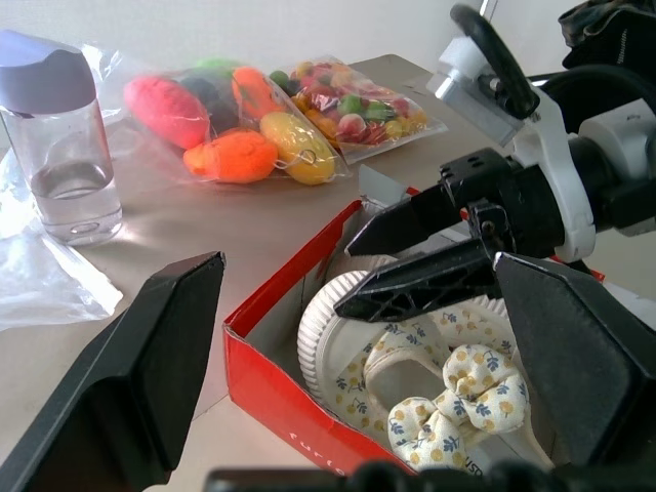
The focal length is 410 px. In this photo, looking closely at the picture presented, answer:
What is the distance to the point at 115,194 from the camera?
0.301 m

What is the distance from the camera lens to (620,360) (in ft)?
0.200

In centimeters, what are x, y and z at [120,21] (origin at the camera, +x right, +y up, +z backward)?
(-24.9, 27.0, -47.4)

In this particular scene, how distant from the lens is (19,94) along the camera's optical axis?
228 mm

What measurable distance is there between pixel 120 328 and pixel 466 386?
0.442 feet

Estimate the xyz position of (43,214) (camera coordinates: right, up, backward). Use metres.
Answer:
(-0.195, 0.022, -0.272)

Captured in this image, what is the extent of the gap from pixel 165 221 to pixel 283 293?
156 millimetres

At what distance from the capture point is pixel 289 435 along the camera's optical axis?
0.702 ft

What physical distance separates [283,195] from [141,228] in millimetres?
126

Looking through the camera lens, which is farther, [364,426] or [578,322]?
[364,426]

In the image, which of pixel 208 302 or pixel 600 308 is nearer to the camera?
pixel 600 308

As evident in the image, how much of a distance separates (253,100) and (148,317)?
1.213 feet

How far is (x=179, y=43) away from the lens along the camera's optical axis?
537mm

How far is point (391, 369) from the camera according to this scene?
0.198 metres

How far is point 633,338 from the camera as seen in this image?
6.3cm

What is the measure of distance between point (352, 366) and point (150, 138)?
0.912 ft

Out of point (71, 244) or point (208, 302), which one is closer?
point (208, 302)

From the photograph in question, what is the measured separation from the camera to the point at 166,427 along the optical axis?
68 mm

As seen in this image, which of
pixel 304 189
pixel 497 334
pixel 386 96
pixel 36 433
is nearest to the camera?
pixel 36 433

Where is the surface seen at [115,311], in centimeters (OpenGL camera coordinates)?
(-14.0, -4.3, -26.1)

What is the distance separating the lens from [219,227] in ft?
1.100

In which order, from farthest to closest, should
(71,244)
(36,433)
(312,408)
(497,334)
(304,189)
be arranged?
(304,189) → (71,244) → (497,334) → (312,408) → (36,433)

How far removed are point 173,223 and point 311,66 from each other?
0.292 metres
